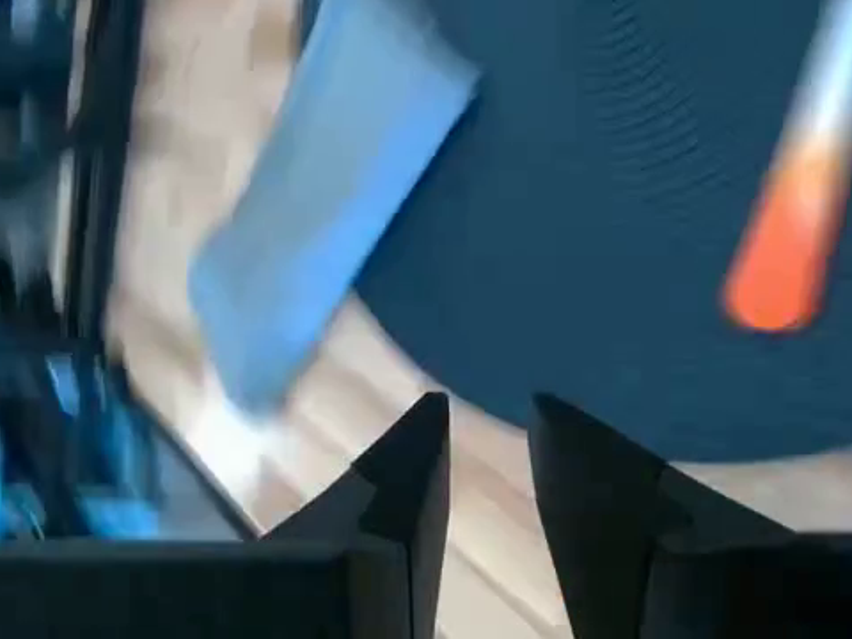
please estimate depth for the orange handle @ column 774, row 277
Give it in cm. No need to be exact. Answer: 17
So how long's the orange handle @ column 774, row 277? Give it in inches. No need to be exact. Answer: 2
